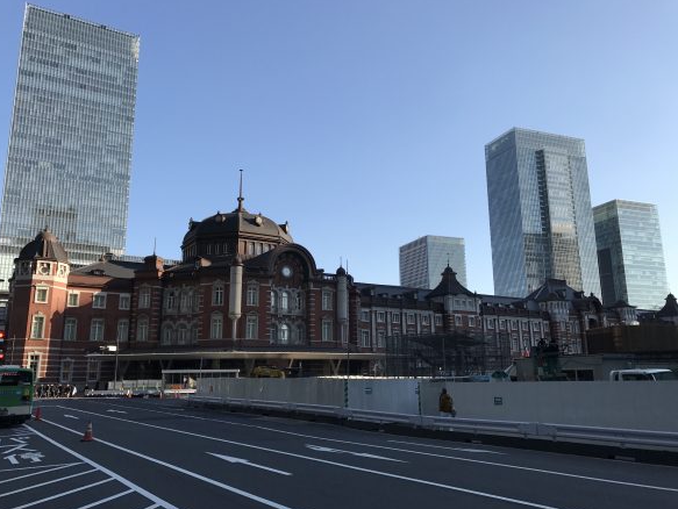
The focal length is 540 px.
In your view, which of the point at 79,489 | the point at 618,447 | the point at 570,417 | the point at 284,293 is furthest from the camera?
the point at 284,293

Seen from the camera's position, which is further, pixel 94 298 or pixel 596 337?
pixel 94 298

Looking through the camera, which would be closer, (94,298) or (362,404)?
(362,404)

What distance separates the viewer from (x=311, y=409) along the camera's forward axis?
90.3 feet

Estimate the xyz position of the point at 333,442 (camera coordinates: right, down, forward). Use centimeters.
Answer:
(-20, 635, 1813)

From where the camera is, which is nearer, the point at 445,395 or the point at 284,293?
the point at 445,395

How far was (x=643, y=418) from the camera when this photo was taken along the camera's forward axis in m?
15.6

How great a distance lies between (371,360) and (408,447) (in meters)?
49.6

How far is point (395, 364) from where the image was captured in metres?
36.3

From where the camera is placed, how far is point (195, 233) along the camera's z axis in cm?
6961

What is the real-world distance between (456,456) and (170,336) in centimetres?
5365

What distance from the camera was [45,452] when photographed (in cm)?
1576

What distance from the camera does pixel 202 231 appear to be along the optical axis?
68986 millimetres

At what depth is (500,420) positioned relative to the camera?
64.3 ft

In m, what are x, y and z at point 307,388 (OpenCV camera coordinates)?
(-1.68, 7.18, 28.67)

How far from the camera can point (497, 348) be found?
4322cm

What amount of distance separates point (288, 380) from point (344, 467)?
17969mm

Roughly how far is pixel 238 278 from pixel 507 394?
43.5 m

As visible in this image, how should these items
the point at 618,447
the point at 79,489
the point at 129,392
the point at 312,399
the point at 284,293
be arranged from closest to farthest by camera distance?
the point at 79,489 → the point at 618,447 → the point at 312,399 → the point at 129,392 → the point at 284,293

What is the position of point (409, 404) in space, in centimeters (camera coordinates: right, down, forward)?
(318, 677, 2411)

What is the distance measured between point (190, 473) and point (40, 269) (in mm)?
56376

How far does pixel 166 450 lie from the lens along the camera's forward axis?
51.7 ft

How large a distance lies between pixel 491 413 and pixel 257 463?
10430mm
